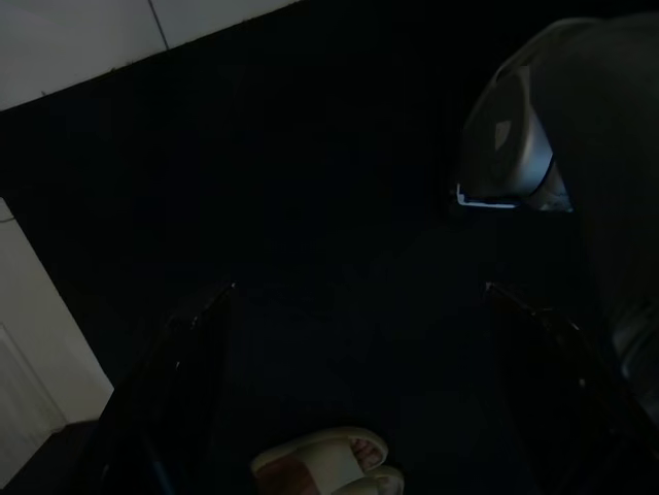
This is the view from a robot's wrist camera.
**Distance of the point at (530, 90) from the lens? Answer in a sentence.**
Relative to the camera, the point at (530, 90) sits at a depth of 0.183 metres.

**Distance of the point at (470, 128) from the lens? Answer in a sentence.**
Relative to the camera, the point at (470, 128) sits at a depth of 0.283 metres.

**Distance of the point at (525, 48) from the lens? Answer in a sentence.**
Relative to the camera, the point at (525, 48) sits at a depth of 0.207 metres.

